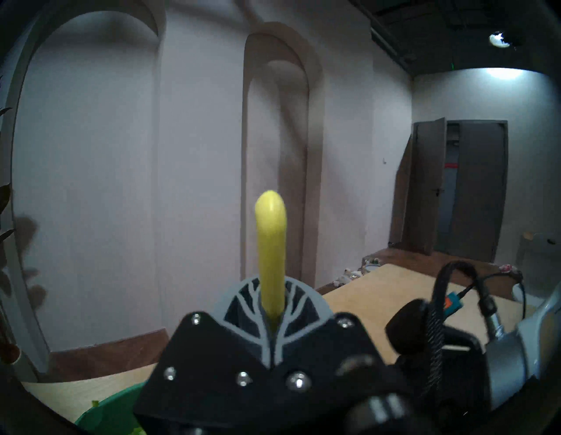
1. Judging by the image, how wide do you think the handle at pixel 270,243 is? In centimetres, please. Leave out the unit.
1
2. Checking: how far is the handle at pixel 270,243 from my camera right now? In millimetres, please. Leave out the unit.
77
